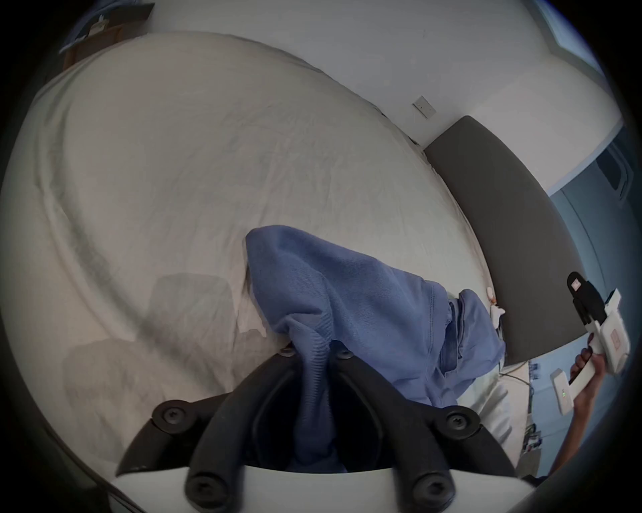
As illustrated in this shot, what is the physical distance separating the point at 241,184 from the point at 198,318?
0.362 feet

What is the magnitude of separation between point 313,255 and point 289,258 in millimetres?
20

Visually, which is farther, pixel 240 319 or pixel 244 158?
pixel 244 158

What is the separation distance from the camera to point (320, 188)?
0.201m

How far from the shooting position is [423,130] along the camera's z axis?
105.2 cm

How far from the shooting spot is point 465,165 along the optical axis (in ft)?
2.772

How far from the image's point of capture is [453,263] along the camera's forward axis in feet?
1.259

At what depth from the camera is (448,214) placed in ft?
1.948

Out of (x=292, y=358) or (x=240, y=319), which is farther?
(x=240, y=319)

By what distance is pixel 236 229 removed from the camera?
0.127m

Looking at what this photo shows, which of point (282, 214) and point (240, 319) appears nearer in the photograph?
point (240, 319)

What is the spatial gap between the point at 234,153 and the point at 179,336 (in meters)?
0.162

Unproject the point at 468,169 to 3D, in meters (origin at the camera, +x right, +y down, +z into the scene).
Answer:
(0.870, -0.522, 0.825)

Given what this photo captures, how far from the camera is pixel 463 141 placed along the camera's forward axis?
2.811ft

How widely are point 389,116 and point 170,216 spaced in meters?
1.407

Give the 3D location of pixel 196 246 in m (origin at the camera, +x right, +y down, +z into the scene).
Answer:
(-0.081, -0.007, 0.106)

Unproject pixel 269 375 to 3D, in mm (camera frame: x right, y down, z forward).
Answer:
(-22, 49, 68)

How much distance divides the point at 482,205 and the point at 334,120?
0.902m

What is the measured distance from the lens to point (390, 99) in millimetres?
887

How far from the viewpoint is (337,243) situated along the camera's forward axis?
0.180 metres

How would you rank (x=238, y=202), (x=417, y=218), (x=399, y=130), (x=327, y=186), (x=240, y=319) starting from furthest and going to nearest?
1. (x=399, y=130)
2. (x=417, y=218)
3. (x=327, y=186)
4. (x=238, y=202)
5. (x=240, y=319)

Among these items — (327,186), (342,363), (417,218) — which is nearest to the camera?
(342,363)

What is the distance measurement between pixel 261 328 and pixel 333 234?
109 millimetres
